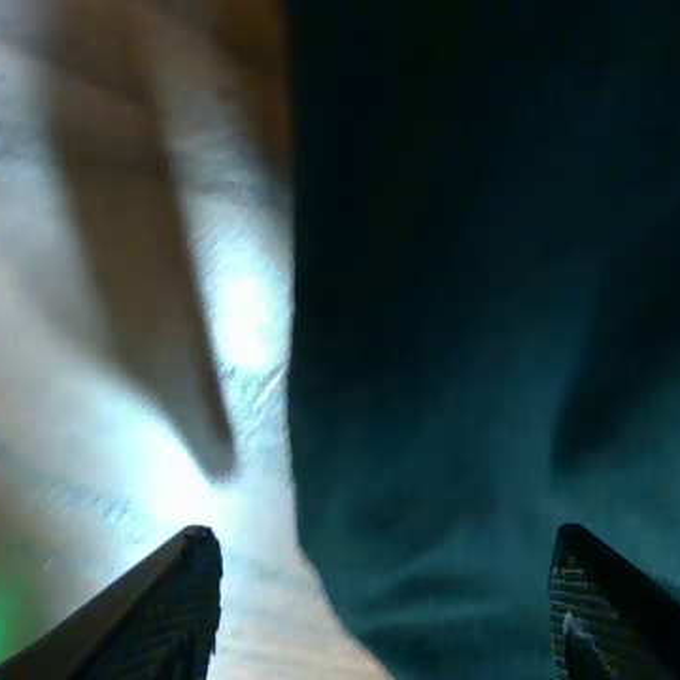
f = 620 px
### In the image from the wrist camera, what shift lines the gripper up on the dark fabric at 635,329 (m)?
right by 0.041 metres, then up by 0.033 metres

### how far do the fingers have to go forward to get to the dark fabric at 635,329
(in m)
0.014 metres

